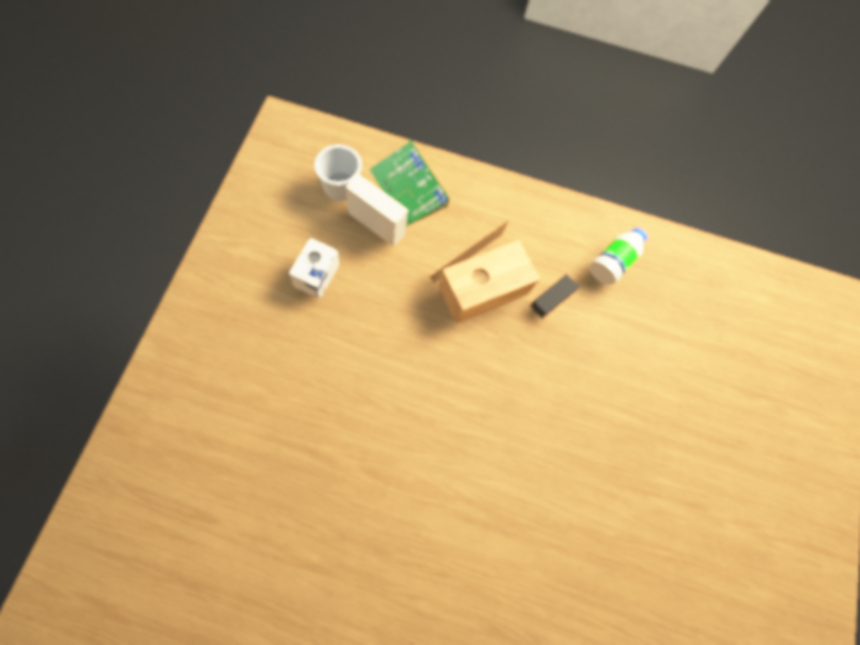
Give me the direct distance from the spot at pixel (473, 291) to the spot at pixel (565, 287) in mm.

172 millimetres

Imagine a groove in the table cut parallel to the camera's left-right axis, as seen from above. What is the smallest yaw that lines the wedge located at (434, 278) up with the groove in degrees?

39°

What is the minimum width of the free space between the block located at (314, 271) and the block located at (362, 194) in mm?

89 millimetres

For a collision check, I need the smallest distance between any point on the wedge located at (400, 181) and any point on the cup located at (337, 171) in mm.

34 millimetres

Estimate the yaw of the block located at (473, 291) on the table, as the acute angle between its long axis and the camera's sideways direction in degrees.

25°

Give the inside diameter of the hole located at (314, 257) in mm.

25 millimetres

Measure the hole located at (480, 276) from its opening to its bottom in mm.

12 millimetres

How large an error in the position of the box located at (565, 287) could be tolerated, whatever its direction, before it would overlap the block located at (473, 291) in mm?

15 millimetres

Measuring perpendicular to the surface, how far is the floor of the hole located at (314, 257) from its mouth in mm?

18 millimetres

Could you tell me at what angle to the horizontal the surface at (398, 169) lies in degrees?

19°

